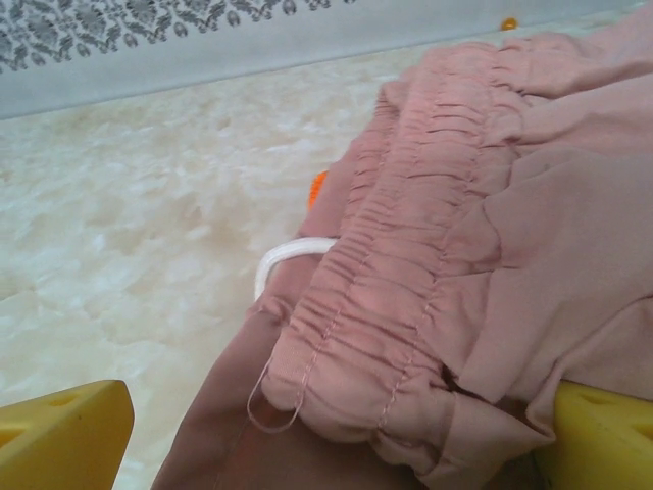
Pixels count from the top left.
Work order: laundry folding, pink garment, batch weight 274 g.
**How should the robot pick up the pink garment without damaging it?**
It should gently pinch a thick fold of the fabric and avoid tugging on the loose thread.

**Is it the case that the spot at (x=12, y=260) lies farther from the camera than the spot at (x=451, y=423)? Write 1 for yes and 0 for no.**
1

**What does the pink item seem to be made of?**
It seems to be made of a soft woven fabric.

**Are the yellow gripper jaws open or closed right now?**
They are open.

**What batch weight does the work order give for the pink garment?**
The work order gives a batch weight of 274 g.

